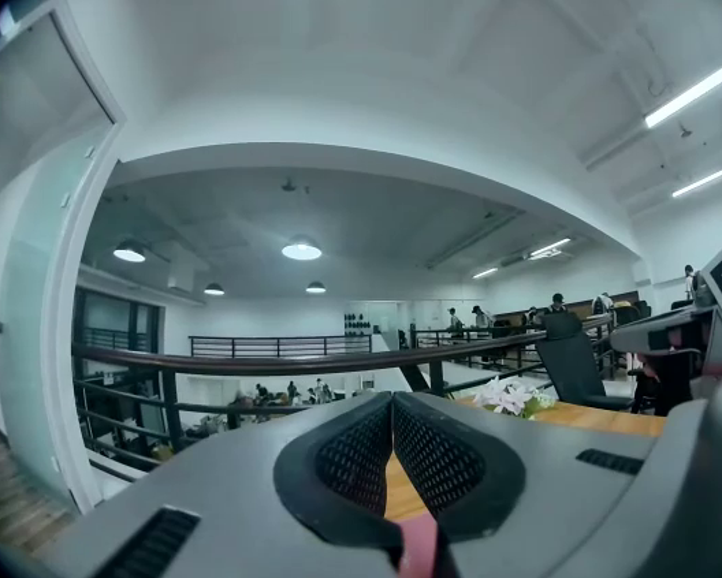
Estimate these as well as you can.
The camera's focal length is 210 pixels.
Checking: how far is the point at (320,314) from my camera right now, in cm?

It's about 610.7cm away.

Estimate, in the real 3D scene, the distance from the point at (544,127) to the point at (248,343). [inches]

Close to 326.4in.

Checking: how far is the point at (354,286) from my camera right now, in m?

Close to 6.117m.

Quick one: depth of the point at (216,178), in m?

It's 2.764m away.

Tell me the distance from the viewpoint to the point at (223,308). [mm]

Looks like 5596mm.

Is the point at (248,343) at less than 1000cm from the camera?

Yes

